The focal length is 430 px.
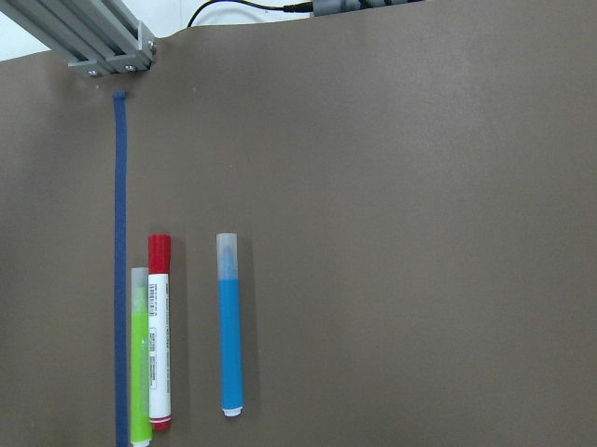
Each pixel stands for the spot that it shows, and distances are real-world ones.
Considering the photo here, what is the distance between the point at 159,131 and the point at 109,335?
172 mm

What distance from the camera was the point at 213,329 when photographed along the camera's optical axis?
333mm

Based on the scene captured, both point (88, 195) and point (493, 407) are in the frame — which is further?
point (88, 195)

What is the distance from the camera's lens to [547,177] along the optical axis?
1.026 feet

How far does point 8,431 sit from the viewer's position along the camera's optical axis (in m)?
0.34

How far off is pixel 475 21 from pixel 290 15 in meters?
0.21

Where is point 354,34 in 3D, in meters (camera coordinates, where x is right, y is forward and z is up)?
(0.046, 0.349, 0.152)

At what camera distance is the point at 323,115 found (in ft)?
1.13

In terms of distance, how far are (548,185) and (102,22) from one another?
13.43 inches

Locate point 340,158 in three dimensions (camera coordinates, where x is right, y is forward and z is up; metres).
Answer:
(0.032, 0.337, 0.050)

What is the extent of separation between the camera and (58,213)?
365 millimetres

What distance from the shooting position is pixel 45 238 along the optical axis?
0.36m

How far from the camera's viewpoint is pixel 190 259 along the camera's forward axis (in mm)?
343

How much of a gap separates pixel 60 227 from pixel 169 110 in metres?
0.14

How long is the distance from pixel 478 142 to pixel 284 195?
6.02 inches

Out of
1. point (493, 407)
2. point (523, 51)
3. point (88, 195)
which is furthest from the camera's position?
point (88, 195)

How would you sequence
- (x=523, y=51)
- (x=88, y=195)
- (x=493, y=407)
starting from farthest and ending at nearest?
(x=88, y=195), (x=523, y=51), (x=493, y=407)

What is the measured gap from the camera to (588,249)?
0.30 m

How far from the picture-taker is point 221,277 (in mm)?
326

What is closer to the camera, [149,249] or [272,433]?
[272,433]

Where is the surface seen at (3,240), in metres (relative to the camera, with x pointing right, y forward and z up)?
(-0.254, 0.369, -0.016)

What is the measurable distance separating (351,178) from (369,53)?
0.340ft

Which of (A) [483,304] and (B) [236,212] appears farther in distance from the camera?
(B) [236,212]
